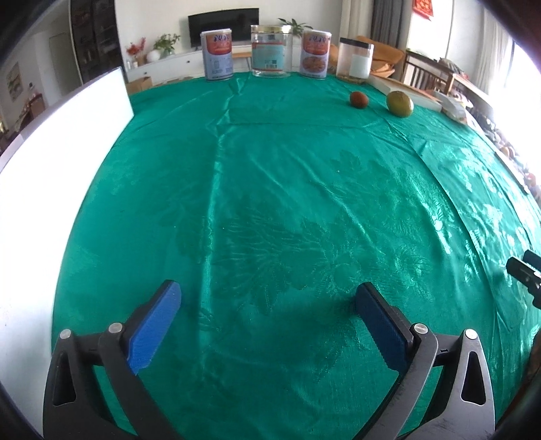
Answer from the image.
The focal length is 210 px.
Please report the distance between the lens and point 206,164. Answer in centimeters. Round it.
Roughly 18 centimeters.
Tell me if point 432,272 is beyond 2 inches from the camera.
Yes
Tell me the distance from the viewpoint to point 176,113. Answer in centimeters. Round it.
I'd estimate 26 centimeters.
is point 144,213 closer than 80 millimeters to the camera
No
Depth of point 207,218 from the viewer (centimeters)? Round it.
Its depth is about 14 centimeters.
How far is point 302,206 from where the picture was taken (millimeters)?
It's 150 millimeters away.
